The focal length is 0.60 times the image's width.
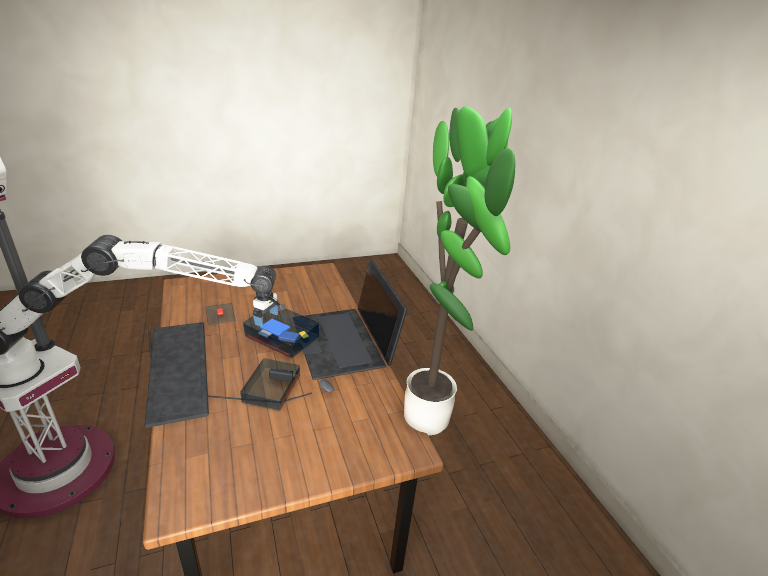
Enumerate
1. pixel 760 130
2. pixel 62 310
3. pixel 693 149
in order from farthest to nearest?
pixel 62 310 > pixel 693 149 > pixel 760 130

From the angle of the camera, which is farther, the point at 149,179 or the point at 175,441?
the point at 149,179

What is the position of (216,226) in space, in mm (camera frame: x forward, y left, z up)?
(4292, 1530, 562)

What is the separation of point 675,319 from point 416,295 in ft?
8.214

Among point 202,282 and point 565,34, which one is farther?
point 202,282

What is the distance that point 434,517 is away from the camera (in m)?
2.448

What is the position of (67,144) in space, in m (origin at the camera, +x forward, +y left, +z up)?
(3.588, 2.417, 1.096)

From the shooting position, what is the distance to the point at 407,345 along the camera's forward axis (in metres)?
3.698

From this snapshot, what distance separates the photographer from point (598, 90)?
231.3cm

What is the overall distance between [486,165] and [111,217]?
366.5 cm

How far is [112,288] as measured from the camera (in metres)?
4.103

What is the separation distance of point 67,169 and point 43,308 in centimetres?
229.2

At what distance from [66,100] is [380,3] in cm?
251.6

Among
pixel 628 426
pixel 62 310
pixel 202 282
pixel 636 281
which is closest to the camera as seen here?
pixel 636 281

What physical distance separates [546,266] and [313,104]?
2.468 m

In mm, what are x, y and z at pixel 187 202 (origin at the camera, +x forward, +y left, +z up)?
(4100, 1715, 746)

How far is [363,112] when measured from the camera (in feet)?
13.857

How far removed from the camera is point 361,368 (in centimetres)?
222.9

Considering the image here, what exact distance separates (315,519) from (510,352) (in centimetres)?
169.8

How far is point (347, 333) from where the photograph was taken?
245.6 cm

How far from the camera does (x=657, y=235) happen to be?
2096mm

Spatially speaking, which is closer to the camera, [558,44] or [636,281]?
[636,281]

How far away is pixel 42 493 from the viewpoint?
2.360m
